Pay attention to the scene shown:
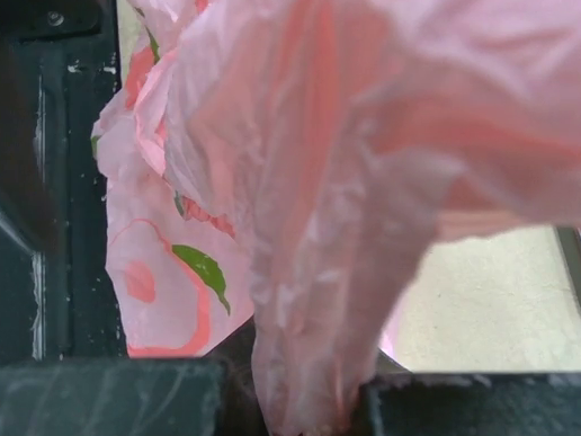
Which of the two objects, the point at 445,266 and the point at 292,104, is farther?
the point at 445,266

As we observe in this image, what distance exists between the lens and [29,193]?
0.499ft

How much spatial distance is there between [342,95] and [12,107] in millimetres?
135

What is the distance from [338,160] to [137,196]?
194 millimetres

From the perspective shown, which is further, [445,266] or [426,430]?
[445,266]

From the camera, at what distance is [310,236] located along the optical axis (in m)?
0.068

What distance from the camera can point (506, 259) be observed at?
13.87 inches

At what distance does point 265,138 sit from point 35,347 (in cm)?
32.6

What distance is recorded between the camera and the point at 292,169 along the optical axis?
0.070 meters

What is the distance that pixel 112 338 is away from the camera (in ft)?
1.121

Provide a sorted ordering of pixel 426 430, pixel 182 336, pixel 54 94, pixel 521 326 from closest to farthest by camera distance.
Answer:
pixel 426 430
pixel 182 336
pixel 521 326
pixel 54 94

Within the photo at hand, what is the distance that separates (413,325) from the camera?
1.118 ft

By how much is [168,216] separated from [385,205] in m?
0.183

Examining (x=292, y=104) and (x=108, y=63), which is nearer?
(x=292, y=104)

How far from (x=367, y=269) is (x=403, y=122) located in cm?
2.0

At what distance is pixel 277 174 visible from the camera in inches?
2.86

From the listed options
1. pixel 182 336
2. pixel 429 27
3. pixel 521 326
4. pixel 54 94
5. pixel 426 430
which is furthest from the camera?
pixel 54 94

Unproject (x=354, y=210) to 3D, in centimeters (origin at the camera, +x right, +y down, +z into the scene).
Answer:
(0.8, -0.1, 6.2)

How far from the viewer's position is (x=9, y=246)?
1.181 ft

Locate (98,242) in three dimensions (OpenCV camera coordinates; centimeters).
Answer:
(-14.0, 1.8, 36.3)

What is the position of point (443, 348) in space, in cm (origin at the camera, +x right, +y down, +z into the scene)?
(10.5, 9.0, 33.5)

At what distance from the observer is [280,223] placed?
0.074m
